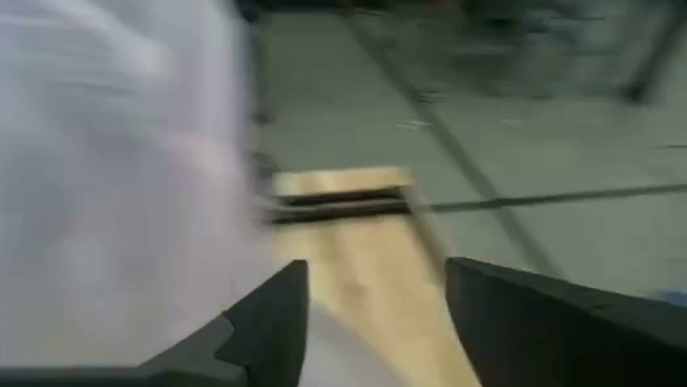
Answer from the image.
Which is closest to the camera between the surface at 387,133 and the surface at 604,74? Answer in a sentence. The surface at 387,133 is closer.
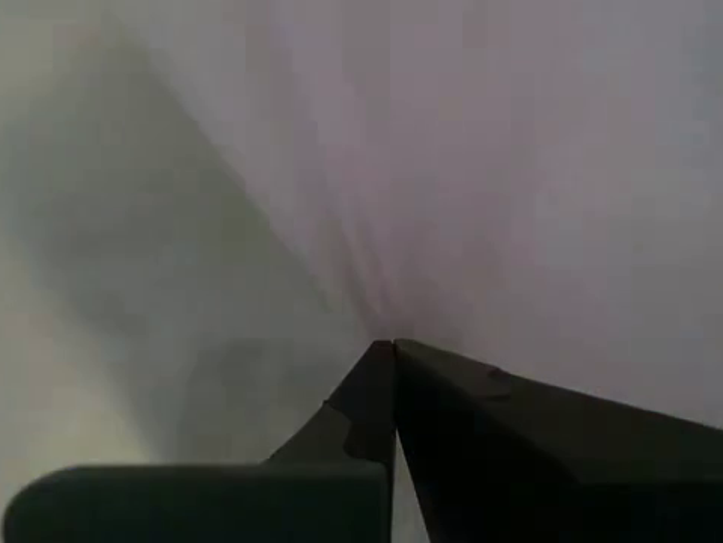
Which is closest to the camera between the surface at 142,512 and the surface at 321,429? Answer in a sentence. The surface at 142,512 is closer.
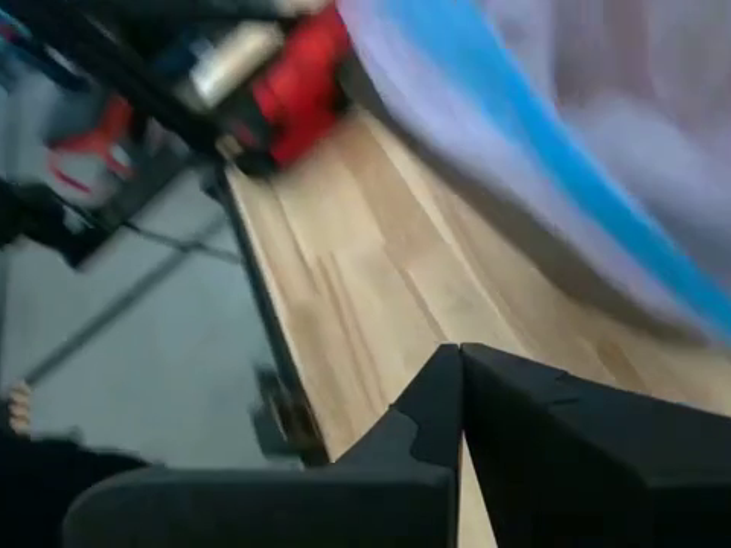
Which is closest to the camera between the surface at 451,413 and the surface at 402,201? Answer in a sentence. The surface at 451,413 is closer.
